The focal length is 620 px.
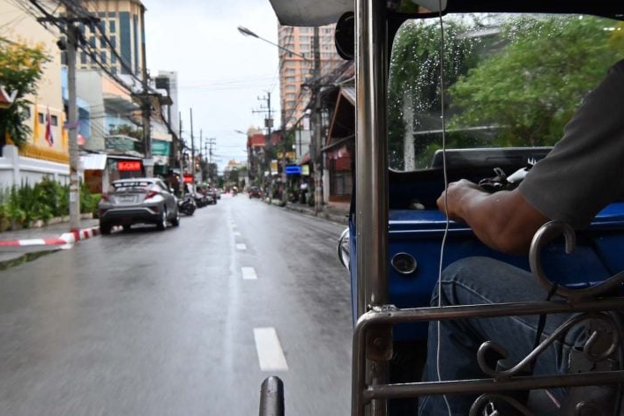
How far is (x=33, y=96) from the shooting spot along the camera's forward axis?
2180 centimetres

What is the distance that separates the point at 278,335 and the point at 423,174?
2.58 meters

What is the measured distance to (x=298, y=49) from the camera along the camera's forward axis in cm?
2504

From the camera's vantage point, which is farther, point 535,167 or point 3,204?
point 3,204

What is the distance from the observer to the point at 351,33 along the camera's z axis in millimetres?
2123

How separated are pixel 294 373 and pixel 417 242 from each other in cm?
208

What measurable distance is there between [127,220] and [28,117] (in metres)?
7.59

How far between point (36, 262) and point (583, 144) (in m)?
10.0

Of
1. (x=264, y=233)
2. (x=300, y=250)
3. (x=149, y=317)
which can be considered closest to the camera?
(x=149, y=317)

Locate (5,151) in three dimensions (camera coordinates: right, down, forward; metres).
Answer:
(-8.76, -1.63, 18.02)

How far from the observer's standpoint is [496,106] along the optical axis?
2.39 meters

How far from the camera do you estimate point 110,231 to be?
656 inches

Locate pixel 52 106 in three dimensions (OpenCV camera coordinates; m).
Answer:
(-10.70, -4.20, 25.91)

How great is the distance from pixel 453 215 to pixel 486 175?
1.13 m

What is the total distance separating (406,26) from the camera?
214 centimetres

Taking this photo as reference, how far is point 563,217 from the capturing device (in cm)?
106

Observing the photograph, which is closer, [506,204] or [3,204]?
[506,204]

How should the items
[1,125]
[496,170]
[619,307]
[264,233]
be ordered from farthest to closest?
[1,125] > [264,233] > [496,170] > [619,307]

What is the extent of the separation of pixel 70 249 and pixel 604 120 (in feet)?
39.4

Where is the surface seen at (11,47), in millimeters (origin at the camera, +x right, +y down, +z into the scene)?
(-8755, -4684, 18283)

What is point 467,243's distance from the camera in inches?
73.1

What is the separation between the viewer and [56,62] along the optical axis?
1043 inches
